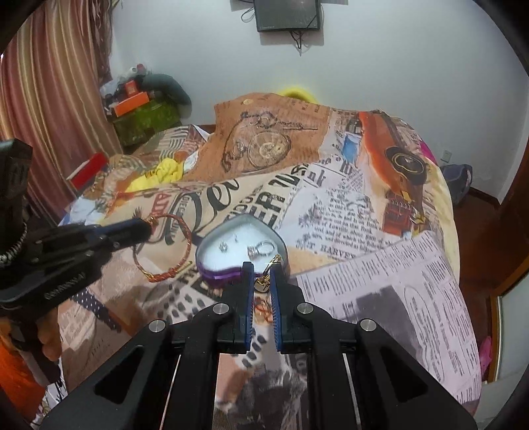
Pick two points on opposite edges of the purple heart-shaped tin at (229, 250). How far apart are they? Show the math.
Real size ≈ 9.8 cm
Edges: (195, 258), (281, 238)
Apparent size = √((281 - 195)² + (258 - 238)²) = 88 px
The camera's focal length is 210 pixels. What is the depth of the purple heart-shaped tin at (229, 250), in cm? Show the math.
Depth = focal length · real size / apparent size = 210 · 9.8 / 88 = 23.4 cm
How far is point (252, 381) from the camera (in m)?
0.132
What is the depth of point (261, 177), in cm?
38.5
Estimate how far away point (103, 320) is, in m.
0.182
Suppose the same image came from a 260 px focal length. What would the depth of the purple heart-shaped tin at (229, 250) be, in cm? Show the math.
Depth = focal length · real size / apparent size = 260 · 9.8 / 88 = 29.0 cm
